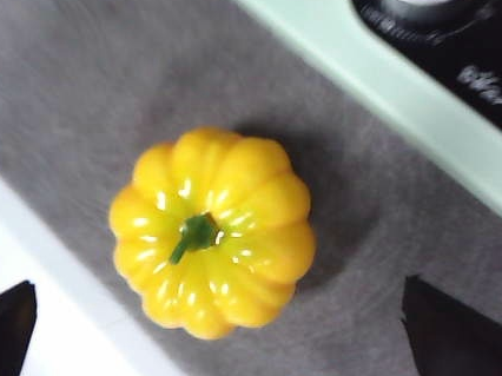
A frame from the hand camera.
Is my end effector aligned on the pumpkin inside 4 cm? Reply YES or NO.
YES
